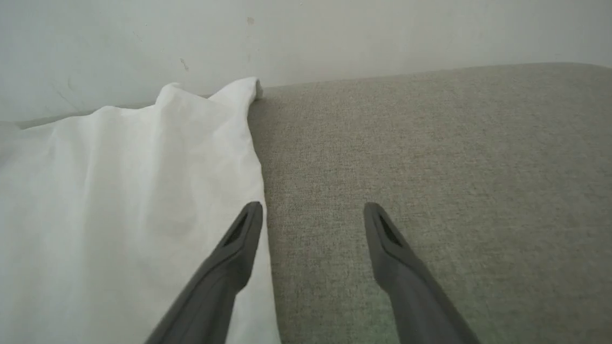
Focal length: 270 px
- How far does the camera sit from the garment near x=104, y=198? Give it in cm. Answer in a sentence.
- The camera is separated from the garment near x=104, y=198 by 16.5 cm.
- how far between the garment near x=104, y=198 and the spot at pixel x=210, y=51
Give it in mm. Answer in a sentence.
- In the real scene, the garment near x=104, y=198 and the spot at pixel x=210, y=51 are separated by 303 mm, point to point.
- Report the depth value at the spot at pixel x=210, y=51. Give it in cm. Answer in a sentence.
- From the viewpoint of this photo, the spot at pixel x=210, y=51 is 39.6 cm away.
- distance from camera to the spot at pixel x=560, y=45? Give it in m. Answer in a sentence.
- The distance from the camera to the spot at pixel x=560, y=45 is 0.346 m.
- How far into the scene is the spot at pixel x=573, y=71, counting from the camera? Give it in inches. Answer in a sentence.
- The camera sees the spot at pixel x=573, y=71 at a depth of 9.8 in.
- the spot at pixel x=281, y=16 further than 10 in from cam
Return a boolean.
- True
